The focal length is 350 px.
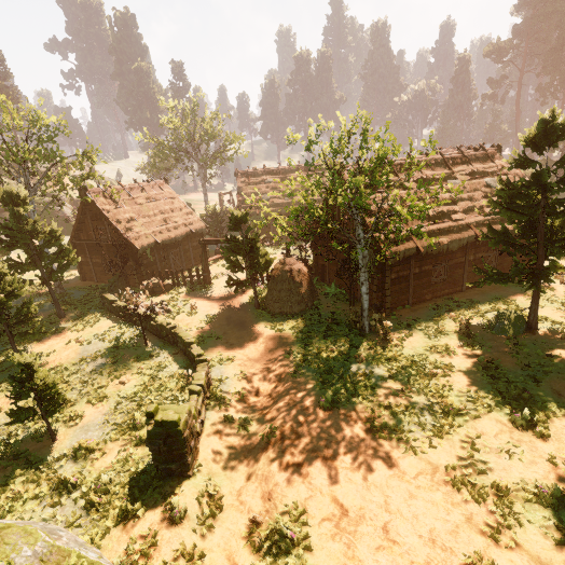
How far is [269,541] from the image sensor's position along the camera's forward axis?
8.32m

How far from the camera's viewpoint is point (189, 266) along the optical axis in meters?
32.0

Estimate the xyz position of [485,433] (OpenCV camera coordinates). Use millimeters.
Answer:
(6310, 4722, 10659)

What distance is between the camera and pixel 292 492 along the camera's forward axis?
31.5 ft

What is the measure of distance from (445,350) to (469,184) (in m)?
11.9

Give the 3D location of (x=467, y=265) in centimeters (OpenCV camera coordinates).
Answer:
(1093, -95, 2065)

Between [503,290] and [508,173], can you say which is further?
[508,173]

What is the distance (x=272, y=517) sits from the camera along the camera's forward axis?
9041mm

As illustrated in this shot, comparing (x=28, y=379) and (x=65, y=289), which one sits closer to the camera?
(x=28, y=379)

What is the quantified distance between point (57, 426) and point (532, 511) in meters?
15.6

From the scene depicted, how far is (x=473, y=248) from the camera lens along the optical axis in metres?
20.6

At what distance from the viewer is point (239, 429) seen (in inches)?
491

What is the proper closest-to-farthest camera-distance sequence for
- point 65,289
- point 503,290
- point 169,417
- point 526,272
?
point 169,417
point 526,272
point 503,290
point 65,289

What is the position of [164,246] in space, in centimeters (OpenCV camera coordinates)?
(-1003, -302, 2924)

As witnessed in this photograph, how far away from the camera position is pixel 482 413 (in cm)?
1149

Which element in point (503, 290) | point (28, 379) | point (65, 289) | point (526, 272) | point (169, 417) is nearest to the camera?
point (169, 417)

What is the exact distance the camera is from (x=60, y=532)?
17.1 ft

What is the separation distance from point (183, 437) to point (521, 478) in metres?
9.24

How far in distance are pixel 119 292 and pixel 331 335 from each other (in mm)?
17741

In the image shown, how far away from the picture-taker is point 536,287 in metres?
13.0

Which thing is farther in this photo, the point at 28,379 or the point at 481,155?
the point at 481,155

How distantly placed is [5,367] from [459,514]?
21067 mm

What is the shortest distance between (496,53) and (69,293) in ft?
272
